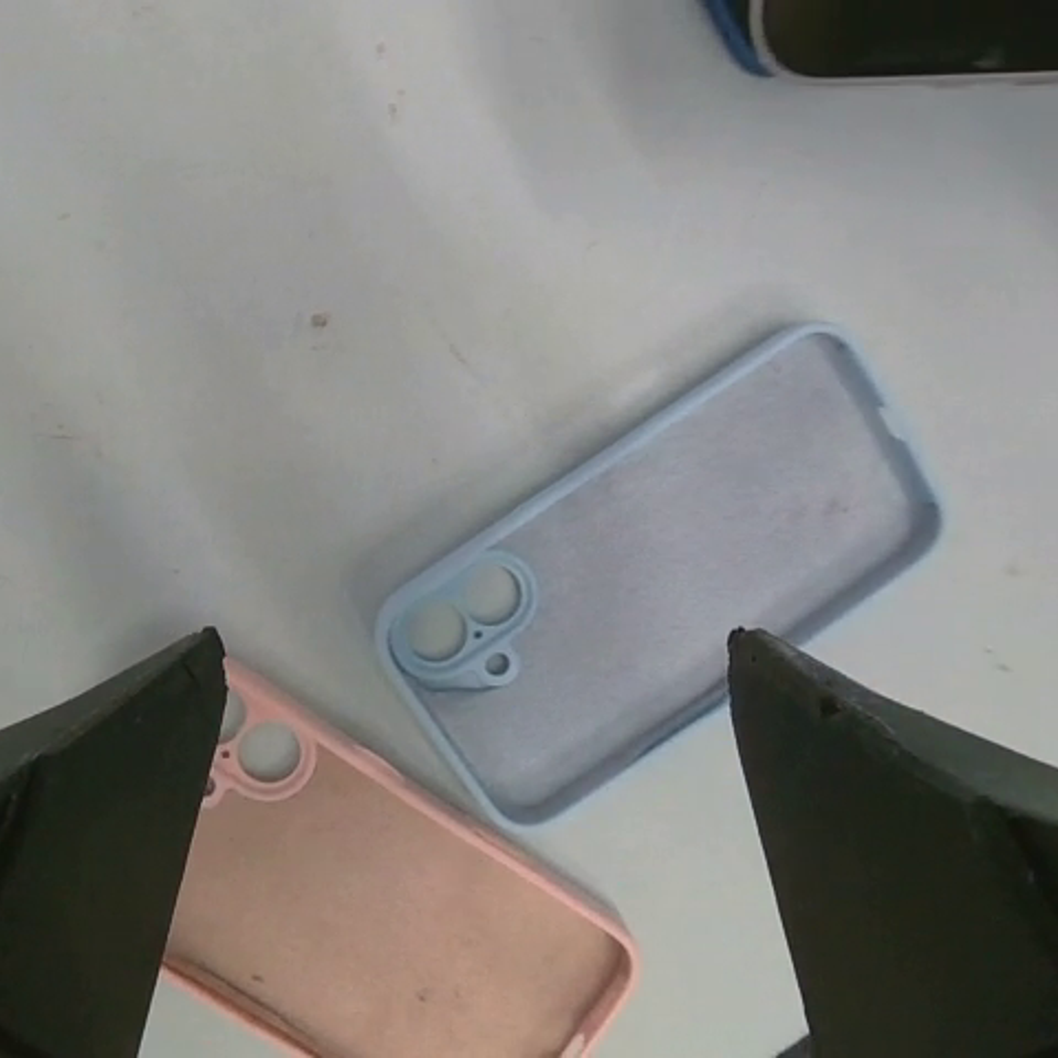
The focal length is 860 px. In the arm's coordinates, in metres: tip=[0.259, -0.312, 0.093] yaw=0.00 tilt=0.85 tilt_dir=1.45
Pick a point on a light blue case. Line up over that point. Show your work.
Light blue case: at (556, 649)
Where the gripper would land: (438, 590)
Error right in the image ≈ 0.032 m
Error up in the image ≈ -0.017 m
Image right, in the arm's axes = (cos(yaw), sin(yaw)) = (cos(0.00), sin(0.00)) = (1.000, 0.000)
Image up, in the arm's axes = (-sin(yaw), cos(yaw)) = (0.000, 1.000)
Move = error right × image right + error up × image up = 0.032 × (1.000, 0.000) + (-0.017) × (0.000, 1.000) = (0.032, -0.017) m
Target = tip + move = (0.259, -0.312) + (0.032, -0.017) = (0.291, -0.329) m
Distance to move = √(0.032² + (-0.017)²) = 0.036 m
Already lined up (within 0.02 m)? 0.036 ≥ 0.02, so no
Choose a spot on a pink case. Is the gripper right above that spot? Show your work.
Pink case: at (355, 920)
Where the gripper would land: (438, 590)
Error right in the image ≈ -0.023 m
Error up in the image ≈ -0.089 m
Image right, in the arm's axes = (cos(yaw), sin(yaw)) = (cos(0.00), sin(0.00)) = (1.000, 0.000)
Image up, in the arm's axes = (-sin(yaw), cos(yaw)) = (0.000, 1.000)
Move = error right × image right + error up × image up = -0.023 × (1.000, 0.000) + (-0.089) × (0.000, 1.000) = (-0.023, -0.089) m
Target = tip + move = (0.259, -0.312) + (-0.023, -0.089) = (0.236, -0.401) m
Distance to move = √((-0.023)² + (-0.089)²) = 0.092 m
Lined up (within 0.02 m)? 0.092 ≥ 0.02, so no
